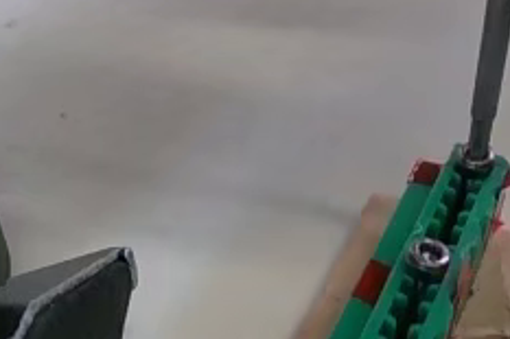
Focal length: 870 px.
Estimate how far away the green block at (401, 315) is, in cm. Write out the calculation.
Actual size: about 1.2 cm
Endpoints: (353, 298), (448, 333)
Size in the image = sqrt((448 - 353)^2 + (333 - 298)^2) = 101 px
Distance from the camera = focal length * actual size / size in the image = 870 * 1.2 / 101 = 10.3 cm
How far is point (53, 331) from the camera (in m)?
0.078
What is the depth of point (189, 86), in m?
0.156
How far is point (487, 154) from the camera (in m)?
0.116
